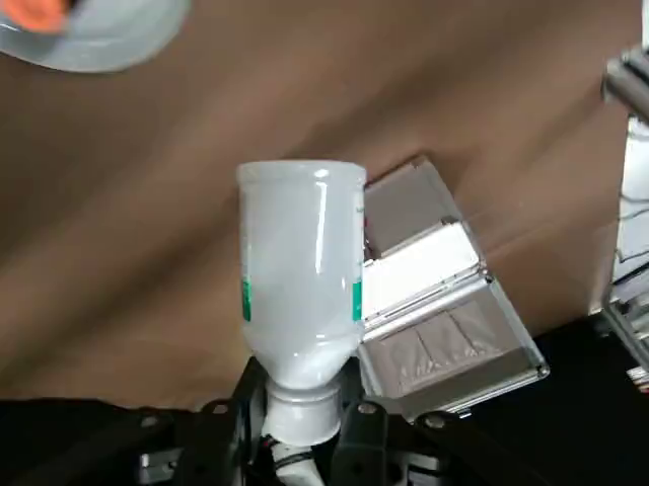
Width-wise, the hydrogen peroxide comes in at 4.1 centimeters.
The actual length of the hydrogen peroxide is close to 9.7 centimeters.
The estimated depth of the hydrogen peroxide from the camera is 12.4 centimeters.
